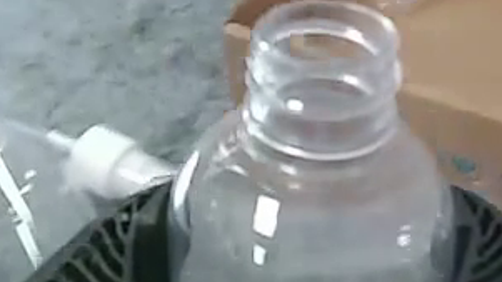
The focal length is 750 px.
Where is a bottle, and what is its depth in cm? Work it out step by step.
Position in the image: (312, 231)
Edge pixels: (170, 228), (452, 228)
Size in pixels = 452 - 170 = 282 px
Physical size: about 4.4 cm
Depth = focal length * physical size / size in pixels = 750 * 4.4 / 282 = 11.7 cm
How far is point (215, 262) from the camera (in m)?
0.12
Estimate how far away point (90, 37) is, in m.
0.38
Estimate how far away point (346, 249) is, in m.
0.12
